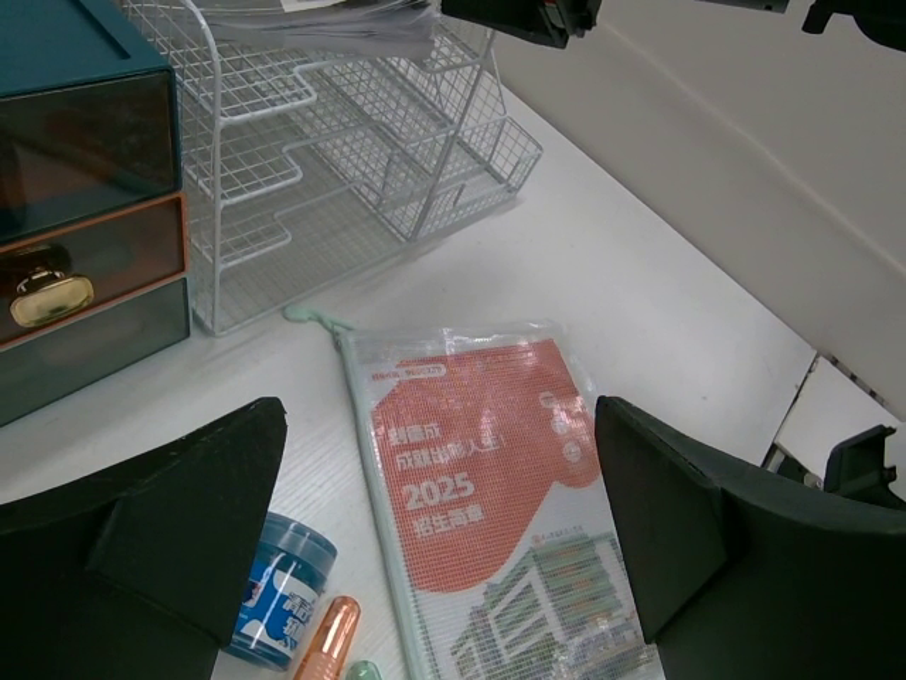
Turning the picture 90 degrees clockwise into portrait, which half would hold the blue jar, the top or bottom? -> Top.
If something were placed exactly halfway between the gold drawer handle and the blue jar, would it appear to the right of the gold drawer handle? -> Yes.
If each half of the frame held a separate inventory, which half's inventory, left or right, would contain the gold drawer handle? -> Left.
